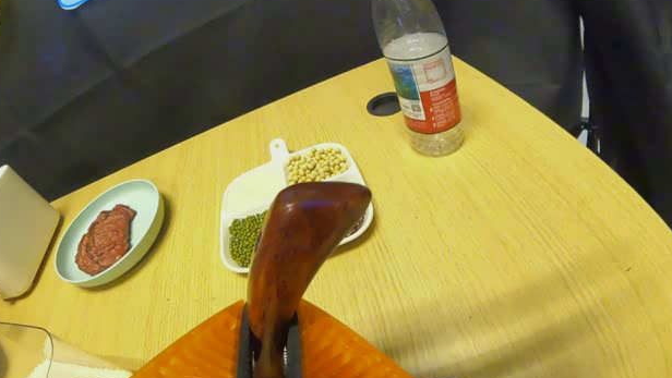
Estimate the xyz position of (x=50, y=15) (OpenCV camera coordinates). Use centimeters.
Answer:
(-49.9, -35.0, 39.5)

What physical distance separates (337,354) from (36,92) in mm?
746

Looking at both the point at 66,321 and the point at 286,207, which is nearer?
the point at 286,207

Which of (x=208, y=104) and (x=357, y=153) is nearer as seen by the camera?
(x=357, y=153)

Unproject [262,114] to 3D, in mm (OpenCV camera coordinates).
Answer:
(-113, -131, 525)

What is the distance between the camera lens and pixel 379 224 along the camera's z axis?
11.89 inches

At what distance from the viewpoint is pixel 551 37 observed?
0.49 metres

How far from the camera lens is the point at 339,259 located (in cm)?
28.9

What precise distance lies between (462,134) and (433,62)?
95mm

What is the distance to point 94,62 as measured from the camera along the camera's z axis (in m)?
0.48

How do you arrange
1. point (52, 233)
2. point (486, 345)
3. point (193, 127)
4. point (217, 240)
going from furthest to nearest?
1. point (193, 127)
2. point (52, 233)
3. point (217, 240)
4. point (486, 345)

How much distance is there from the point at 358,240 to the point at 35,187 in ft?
2.62

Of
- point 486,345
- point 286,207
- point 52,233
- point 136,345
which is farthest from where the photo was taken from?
point 52,233

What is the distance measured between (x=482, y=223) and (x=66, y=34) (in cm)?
70.5

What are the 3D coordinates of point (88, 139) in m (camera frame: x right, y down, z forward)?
(-0.498, -0.105, 0.577)

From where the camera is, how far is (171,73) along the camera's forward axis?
0.53 metres

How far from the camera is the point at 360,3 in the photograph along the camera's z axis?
0.52 meters

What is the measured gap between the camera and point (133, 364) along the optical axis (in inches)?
9.95

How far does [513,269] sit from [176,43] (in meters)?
0.59

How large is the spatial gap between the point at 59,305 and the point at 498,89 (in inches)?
25.34

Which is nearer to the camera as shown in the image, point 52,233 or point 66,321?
point 66,321

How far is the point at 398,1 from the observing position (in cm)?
24.0

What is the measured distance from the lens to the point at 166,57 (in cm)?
51.2
